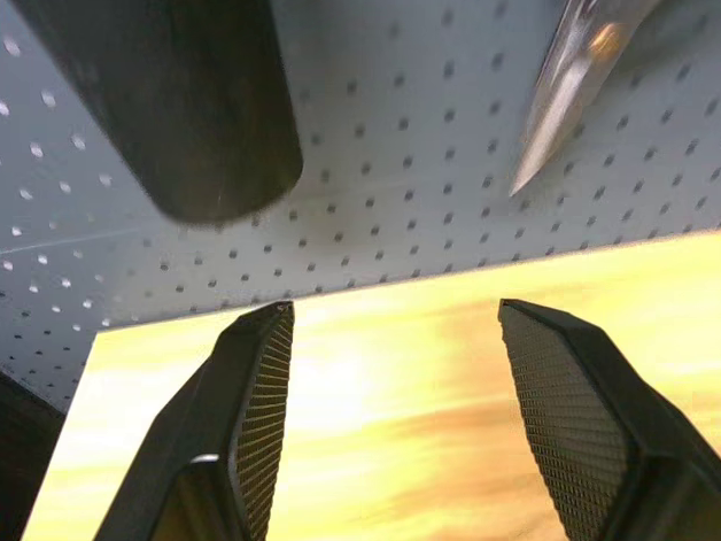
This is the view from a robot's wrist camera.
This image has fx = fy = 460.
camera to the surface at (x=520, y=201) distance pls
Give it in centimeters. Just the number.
26.9
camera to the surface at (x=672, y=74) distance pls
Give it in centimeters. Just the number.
21.5
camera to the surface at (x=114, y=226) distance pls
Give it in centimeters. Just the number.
26.5
